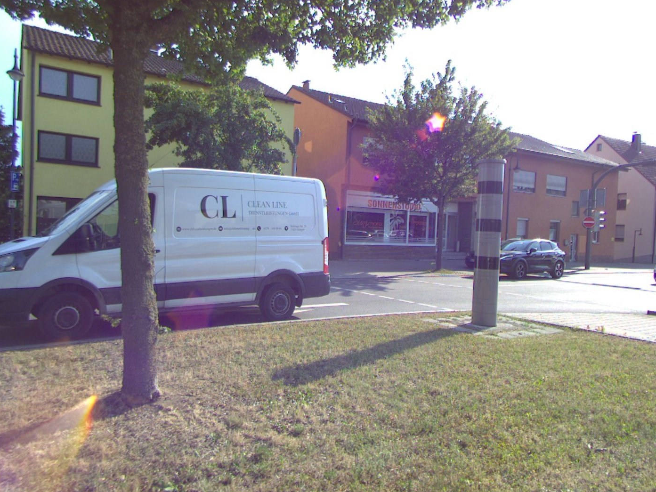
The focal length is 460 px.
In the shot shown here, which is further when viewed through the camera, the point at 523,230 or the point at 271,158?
the point at 523,230

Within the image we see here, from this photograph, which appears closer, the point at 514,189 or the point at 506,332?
the point at 506,332

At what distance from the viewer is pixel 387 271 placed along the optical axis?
18486 mm

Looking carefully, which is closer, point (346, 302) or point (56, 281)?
point (56, 281)

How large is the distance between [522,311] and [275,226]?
5403 millimetres

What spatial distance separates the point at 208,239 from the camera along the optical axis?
699 cm

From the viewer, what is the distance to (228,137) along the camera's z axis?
1474 centimetres

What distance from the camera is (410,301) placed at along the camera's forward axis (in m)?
10.4

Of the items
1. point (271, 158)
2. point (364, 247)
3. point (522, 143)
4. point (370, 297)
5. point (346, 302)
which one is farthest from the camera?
point (522, 143)

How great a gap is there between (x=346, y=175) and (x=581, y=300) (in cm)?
1316

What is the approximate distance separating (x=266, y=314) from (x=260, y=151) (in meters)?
8.67

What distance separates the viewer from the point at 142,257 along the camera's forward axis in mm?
3331

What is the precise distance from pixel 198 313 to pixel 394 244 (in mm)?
18632

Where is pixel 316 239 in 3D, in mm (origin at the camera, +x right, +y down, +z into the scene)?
(-215, -113, 8233)

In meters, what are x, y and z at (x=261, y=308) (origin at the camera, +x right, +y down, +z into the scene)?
(-1.31, 1.15, 8.93)

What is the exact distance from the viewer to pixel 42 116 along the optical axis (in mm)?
15474

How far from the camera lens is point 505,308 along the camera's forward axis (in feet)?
32.7

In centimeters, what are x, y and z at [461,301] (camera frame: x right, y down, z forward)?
(303, 121, 1089)

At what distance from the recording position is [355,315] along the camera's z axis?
7.81 m

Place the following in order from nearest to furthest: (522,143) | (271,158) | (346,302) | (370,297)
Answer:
(346,302)
(370,297)
(271,158)
(522,143)

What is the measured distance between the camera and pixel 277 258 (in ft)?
25.4

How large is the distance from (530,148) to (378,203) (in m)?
12.2

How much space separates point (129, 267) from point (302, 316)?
4627mm
